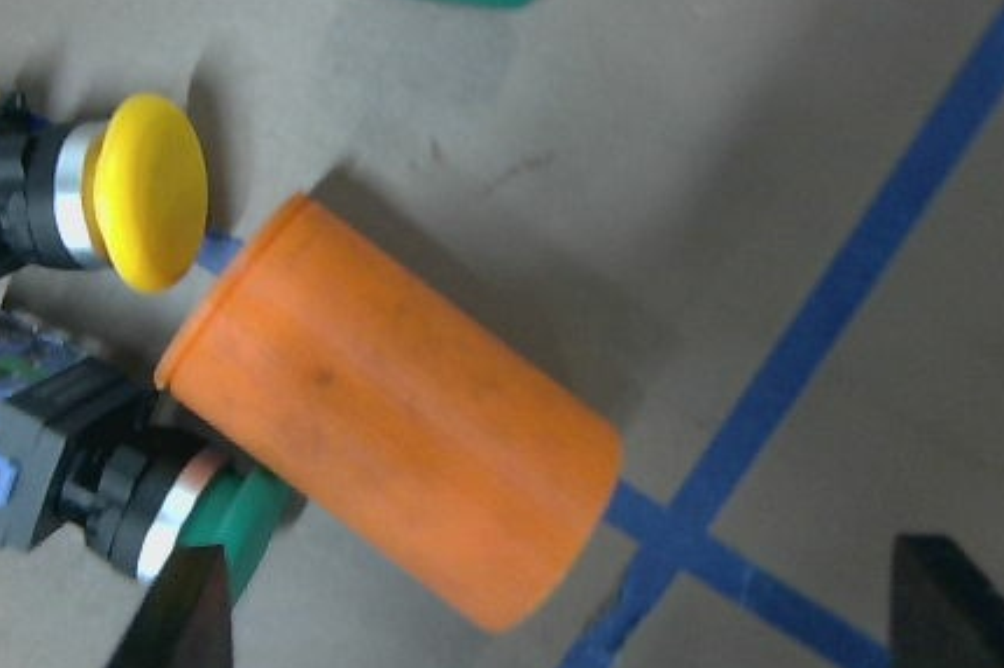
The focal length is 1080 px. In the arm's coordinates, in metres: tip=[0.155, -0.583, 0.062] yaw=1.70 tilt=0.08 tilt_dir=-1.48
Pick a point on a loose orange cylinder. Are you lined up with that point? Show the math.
Loose orange cylinder: at (393, 419)
Going straight down, the gripper lands at: (551, 476)
Error right in the picture ≈ -0.028 m
Error up in the picture ≈ 0.012 m
Picture right, in the arm's axes = (cos(yaw), sin(yaw)) = (cos(1.70), sin(1.70)) = (-0.129, 0.992)
Picture up, in the arm's axes = (-sin(yaw), cos(yaw)) = (-0.992, -0.129)
Move = error right × picture right + error up × picture up = -0.028 × (-0.129, 0.992) + 0.012 × (-0.992, -0.129) = (-0.008, -0.029) m
Goal = tip + move = (0.155, -0.583) + (-0.008, -0.029) = (0.147, -0.612) m
Distance to move = √((-0.008)² + (-0.029)²) = 0.030 m
Lined up (within 0.02 m)? 0.030 ≥ 0.02, so no
